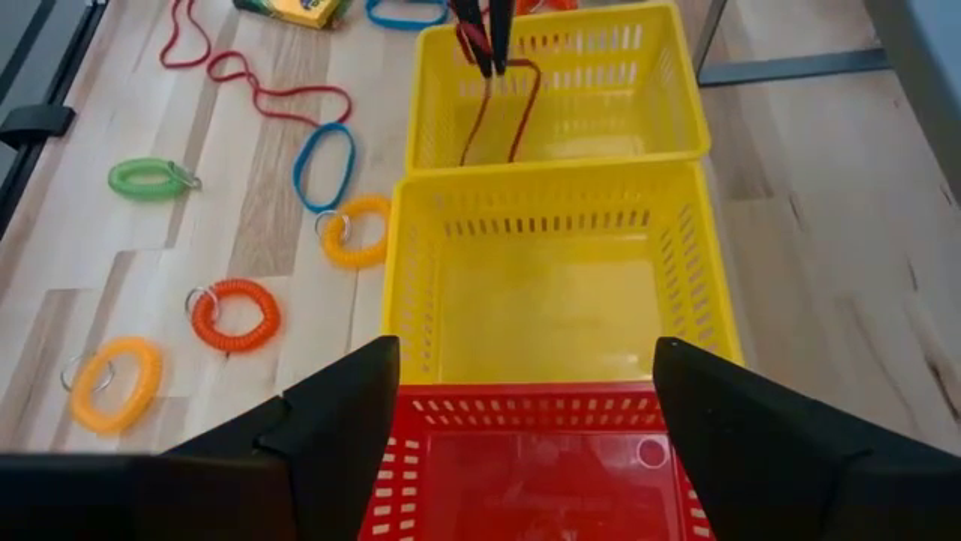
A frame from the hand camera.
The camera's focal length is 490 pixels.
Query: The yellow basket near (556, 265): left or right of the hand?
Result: right
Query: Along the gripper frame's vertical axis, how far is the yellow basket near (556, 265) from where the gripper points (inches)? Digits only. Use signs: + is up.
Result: -1.6
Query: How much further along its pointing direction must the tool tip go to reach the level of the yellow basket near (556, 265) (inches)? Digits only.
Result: 6.8
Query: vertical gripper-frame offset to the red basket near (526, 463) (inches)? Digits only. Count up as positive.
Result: -4.6
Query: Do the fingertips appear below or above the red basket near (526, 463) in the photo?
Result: above
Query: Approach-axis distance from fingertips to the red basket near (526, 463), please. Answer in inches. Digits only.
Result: 3.8
